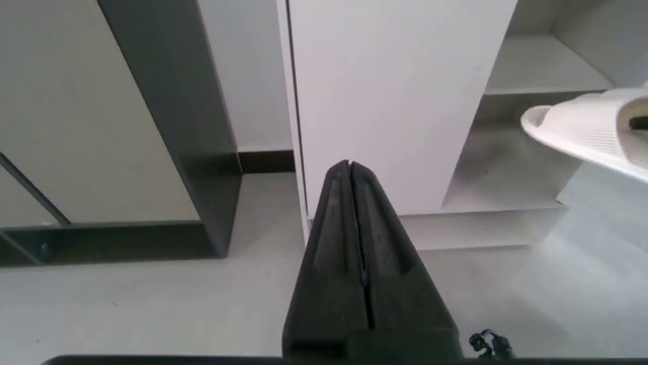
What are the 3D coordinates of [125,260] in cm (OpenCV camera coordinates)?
(-44.3, 16.4, 73.6)

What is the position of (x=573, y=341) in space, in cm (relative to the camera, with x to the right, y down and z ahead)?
(47.1, 28.9, 61.2)

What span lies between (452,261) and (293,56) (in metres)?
0.56

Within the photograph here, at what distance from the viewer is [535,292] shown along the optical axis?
2.217ft

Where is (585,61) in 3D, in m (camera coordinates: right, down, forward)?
(0.454, -0.216, 0.563)

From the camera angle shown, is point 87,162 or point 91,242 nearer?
point 87,162

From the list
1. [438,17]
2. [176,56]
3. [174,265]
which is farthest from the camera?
[174,265]

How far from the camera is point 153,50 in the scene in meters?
0.46

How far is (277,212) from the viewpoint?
2.719 ft

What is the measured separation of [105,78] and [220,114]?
0.33 metres

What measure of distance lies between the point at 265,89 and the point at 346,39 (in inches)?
15.51

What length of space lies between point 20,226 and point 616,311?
3.826 ft

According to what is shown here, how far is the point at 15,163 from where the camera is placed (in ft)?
1.70

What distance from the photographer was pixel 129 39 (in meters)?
0.41

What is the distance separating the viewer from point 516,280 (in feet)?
2.28

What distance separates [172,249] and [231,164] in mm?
241

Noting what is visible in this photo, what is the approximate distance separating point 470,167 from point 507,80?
219 mm

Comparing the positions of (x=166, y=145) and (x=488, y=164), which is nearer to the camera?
(x=166, y=145)

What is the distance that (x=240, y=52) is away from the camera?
0.69 metres

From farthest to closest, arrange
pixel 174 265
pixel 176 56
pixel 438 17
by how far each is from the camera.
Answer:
pixel 174 265 > pixel 176 56 > pixel 438 17

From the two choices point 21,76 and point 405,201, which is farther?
point 405,201

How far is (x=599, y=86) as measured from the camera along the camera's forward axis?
508 millimetres

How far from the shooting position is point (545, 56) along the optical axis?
578 millimetres
